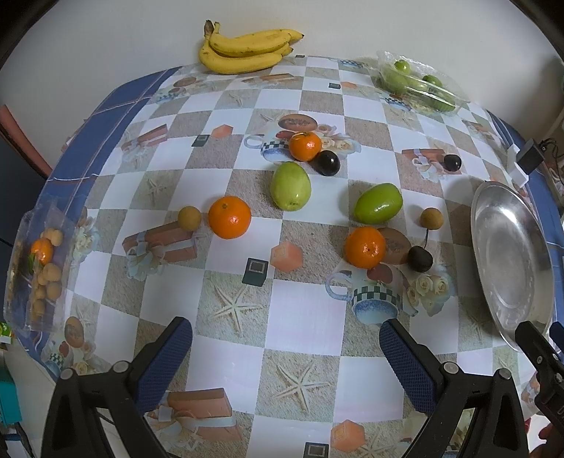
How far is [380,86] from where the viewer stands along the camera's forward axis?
13.65 inches

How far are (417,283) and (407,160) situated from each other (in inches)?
6.49

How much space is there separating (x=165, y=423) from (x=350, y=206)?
0.30m

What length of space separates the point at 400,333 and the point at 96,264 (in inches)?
12.49

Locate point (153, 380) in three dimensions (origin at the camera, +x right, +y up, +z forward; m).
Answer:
(-0.049, -0.056, 0.061)

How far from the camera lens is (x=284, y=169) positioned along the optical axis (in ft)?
0.70

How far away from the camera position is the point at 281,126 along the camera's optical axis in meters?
0.29

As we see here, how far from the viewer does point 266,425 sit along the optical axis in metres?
0.14

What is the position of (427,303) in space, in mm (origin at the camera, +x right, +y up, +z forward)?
(145, -70, 182)

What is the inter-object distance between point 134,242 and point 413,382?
278mm

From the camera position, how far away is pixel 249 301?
0.626ft

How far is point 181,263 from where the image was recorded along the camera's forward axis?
0.685 feet

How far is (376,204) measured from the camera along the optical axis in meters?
0.20

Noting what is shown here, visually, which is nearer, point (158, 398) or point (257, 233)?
point (158, 398)

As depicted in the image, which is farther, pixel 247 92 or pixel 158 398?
pixel 247 92

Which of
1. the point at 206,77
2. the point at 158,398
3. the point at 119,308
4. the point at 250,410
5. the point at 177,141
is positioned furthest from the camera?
the point at 206,77

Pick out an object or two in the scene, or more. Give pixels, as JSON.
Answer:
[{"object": "orange", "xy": [42, 250]}]

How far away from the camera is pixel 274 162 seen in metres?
0.26
